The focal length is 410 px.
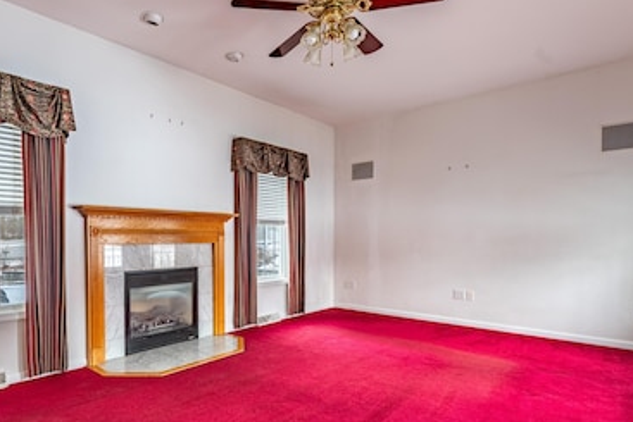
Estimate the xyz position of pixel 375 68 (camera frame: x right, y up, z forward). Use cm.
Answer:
(54, 149, 472)

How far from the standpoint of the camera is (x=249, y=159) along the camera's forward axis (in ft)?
16.8

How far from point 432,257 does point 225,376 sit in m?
3.70

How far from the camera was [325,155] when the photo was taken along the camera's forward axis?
6.77m

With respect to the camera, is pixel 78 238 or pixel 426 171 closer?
pixel 78 238

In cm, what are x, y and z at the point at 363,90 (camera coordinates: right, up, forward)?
(49, 145, 540)

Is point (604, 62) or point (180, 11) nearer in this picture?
point (180, 11)

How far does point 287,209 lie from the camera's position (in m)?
5.96

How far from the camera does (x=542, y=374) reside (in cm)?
378

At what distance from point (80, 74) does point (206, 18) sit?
4.07 feet

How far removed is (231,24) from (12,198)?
7.71 ft

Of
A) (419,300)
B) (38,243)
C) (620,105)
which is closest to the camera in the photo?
(38,243)

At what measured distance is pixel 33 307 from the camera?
2.88 metres

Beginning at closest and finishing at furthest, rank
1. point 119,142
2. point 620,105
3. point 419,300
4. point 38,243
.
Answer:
point 38,243 → point 119,142 → point 620,105 → point 419,300

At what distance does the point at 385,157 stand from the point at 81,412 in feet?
17.3

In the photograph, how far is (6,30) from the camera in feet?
9.83

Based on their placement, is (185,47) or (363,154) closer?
(185,47)

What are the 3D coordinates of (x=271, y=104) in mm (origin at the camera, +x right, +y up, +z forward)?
(-686, 1435, 5750)

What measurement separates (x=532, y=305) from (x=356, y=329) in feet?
6.76

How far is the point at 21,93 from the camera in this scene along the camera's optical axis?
9.59ft

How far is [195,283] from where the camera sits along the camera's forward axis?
435 cm

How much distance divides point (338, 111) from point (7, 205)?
14.7ft

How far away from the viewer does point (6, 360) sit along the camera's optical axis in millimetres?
2759
